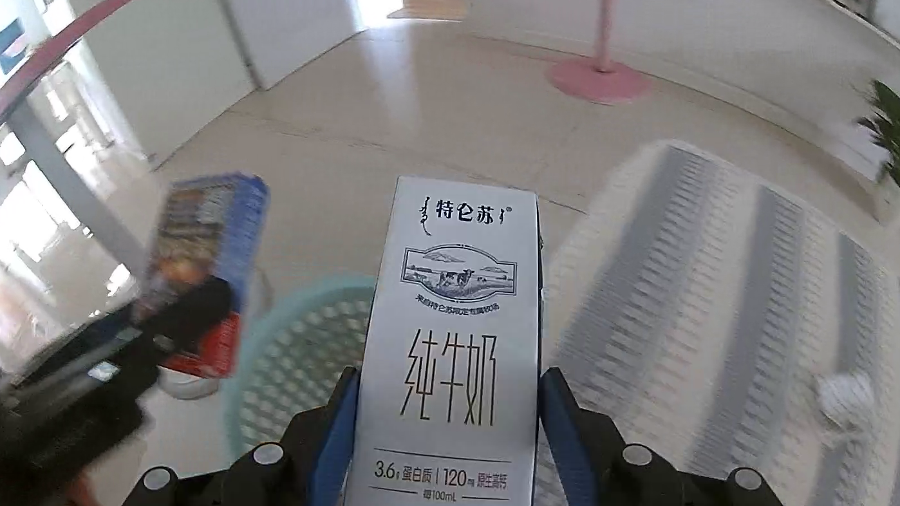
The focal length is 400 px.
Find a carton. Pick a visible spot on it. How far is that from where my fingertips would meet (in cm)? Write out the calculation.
Where the fingertips would meet: at (459, 392), depth ≈ 12.9 cm
Carton: at (447, 417), depth ≈ 10.5 cm
Ahead = object depth - fingertip depth = 10.5 - 12.9 = -2.4 cm
Right of the fingertips ≈ -0.3 cm
Down from the fingertips ≈ 0.1 cm
Straight-line distance = √(ahead² + right² + down²) = √((-2.4)² + (-0.3)² + 0.1²) = 2.4 cm
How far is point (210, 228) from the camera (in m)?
0.14
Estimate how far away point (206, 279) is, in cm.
13.3
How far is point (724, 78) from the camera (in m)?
1.10
